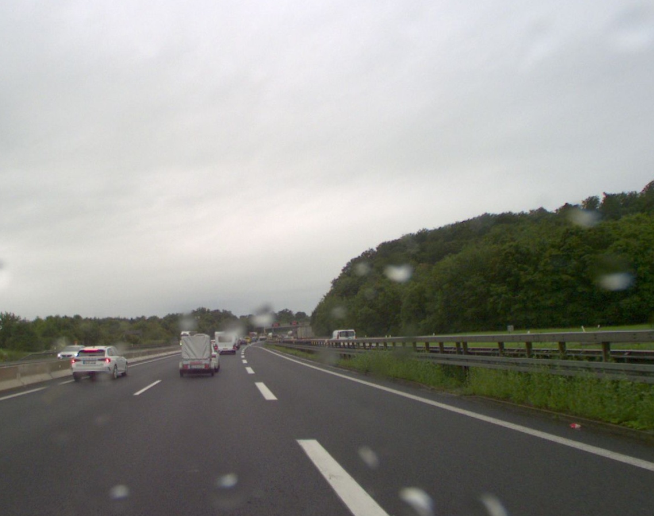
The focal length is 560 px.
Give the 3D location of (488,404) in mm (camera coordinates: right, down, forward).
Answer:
(3559, 3409, 13648)

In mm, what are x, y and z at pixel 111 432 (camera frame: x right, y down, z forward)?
(-3697, 2901, 8699)

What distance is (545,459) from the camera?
7.24 m

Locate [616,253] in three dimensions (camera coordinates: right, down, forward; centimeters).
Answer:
(3610, 16, 8305)

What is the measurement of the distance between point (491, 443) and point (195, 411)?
6.17 meters

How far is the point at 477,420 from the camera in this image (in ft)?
34.8

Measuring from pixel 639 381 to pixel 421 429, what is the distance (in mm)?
3629

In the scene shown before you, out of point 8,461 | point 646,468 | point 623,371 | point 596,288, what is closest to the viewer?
point 8,461

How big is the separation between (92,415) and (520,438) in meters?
8.04

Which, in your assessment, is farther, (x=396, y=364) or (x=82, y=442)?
(x=396, y=364)

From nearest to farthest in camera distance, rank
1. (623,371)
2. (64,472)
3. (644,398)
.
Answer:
1. (64,472)
2. (644,398)
3. (623,371)

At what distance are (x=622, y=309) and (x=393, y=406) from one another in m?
78.3

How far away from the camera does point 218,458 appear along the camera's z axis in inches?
267

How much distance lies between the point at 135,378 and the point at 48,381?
12.0ft

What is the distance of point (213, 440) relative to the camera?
8.13 m

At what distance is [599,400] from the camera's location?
10.5 meters

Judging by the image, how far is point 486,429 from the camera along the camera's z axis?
9673 mm

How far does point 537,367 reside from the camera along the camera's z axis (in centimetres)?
1281

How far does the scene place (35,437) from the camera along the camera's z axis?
8205 millimetres

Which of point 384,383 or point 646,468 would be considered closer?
point 646,468

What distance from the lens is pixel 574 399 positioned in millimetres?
11146

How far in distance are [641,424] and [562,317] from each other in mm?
83923

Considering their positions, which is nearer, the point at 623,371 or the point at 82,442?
the point at 82,442
